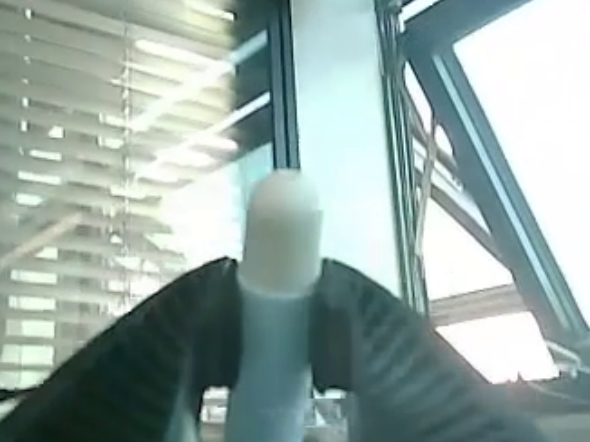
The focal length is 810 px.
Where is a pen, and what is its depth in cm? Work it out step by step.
Location: (277, 223)
Endpoints: (239, 362), (311, 368)
Size in pixels = √((311 − 239)² + (368 − 362)²) = 72 px
True size ≈ 1.1 cm
Distance from the camera = focal length × true size / size in pixels = 810 × 1.1 / 72 = 12.4 cm
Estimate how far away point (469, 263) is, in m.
1.30
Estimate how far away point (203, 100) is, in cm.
89.2
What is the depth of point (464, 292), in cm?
133.4
